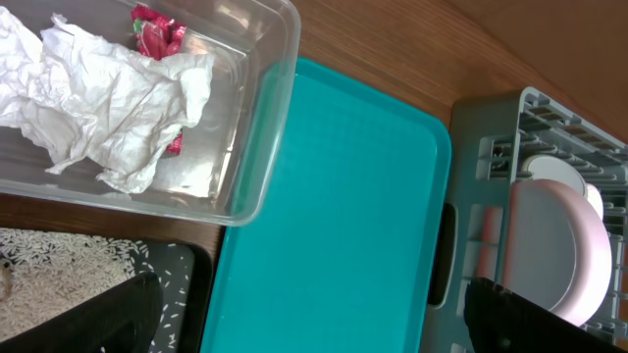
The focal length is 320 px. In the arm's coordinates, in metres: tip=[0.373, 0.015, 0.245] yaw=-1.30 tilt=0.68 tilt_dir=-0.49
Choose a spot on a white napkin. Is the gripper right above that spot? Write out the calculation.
White napkin: pixel (101, 102)
Spot straight below the gripper: (210, 226)
Offset right in the picture ≈ -0.073 m
Offset up in the picture ≈ 0.092 m
Picture right, in the arm's axes = (cos(yaw), sin(yaw)) = (cos(-1.30), sin(-1.30)) = (0.267, -0.964)
Picture up, in the arm's axes = (-sin(yaw), cos(yaw)) = (0.964, 0.267)
Move = offset right * picture right + offset up * picture up = -0.073 * (0.267, -0.964) + 0.092 * (0.964, 0.267) = (0.069, 0.095) m
New position = tip + move = (0.373, 0.015) + (0.069, 0.095) = (0.442, 0.110) m
Length of the move = sqrt(0.069^2 + 0.095^2) = 0.117 m
Lined up (within 0.02 m)? 0.117 >= 0.02, so no
